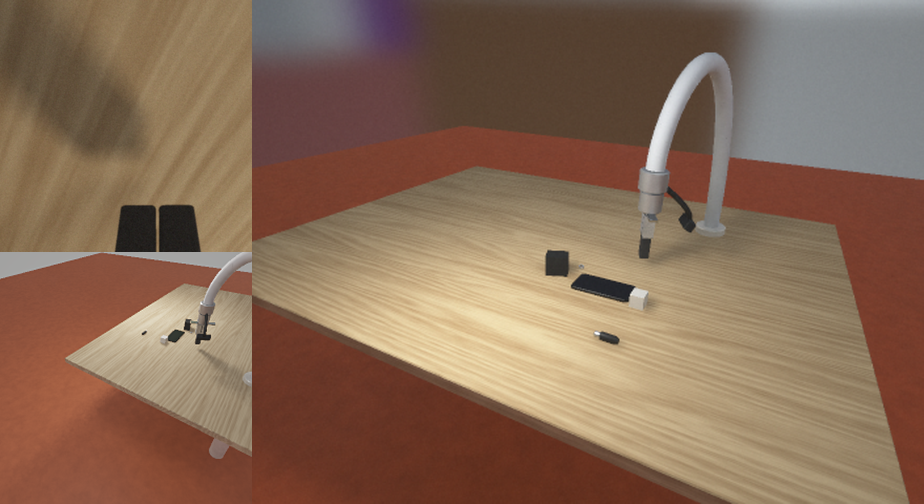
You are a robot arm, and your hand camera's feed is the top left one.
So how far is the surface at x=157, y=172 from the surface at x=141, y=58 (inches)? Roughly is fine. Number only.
2
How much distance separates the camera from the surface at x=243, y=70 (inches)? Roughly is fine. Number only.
4
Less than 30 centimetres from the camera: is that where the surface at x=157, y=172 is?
Yes
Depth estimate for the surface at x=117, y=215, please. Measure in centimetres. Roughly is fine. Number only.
15
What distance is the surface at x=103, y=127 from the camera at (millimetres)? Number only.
128
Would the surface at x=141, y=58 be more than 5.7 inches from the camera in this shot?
No
